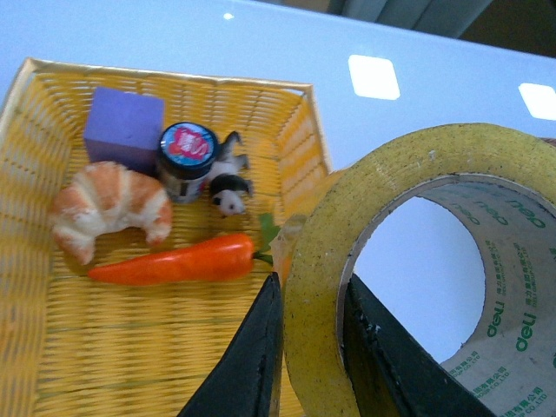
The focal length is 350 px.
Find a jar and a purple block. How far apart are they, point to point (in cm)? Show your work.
Jar: pixel (188, 148), depth ~ 28.6 cm
Purple block: pixel (124, 129), depth ~ 29.8 cm
Offset in the image plane ~ 6.1 cm
Depth offset = 29.8 - 28.6 = 1.2 cm
Straight-line distance = sqrt(offset in the image plane**2 + depth offset**2) = sqrt(6.1**2 + 1.2**2) = 6.2 cm
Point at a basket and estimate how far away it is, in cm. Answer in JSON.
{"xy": [89, 347], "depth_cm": 27.6}
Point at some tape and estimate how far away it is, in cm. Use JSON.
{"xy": [491, 174], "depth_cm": 9.5}
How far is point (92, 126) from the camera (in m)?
0.290
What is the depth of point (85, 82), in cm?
32.4
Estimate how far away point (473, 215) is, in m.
0.131
